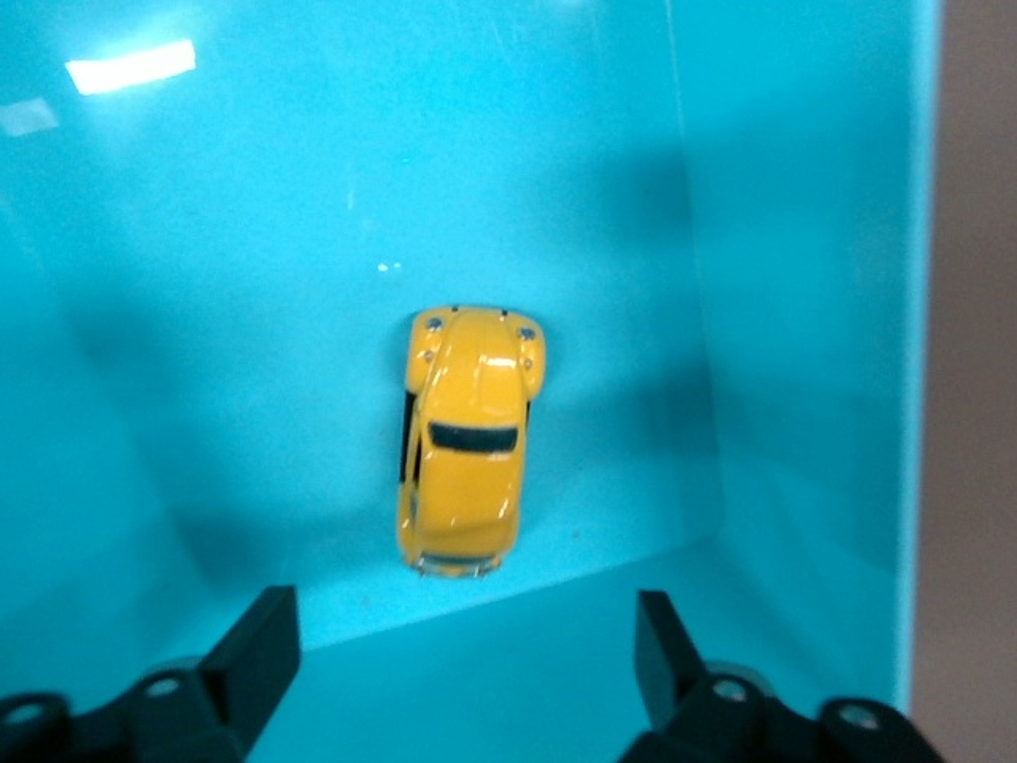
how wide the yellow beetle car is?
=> approximately 1.7 inches
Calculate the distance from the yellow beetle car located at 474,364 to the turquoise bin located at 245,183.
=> approximately 3.8 inches
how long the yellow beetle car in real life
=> approximately 4.0 inches
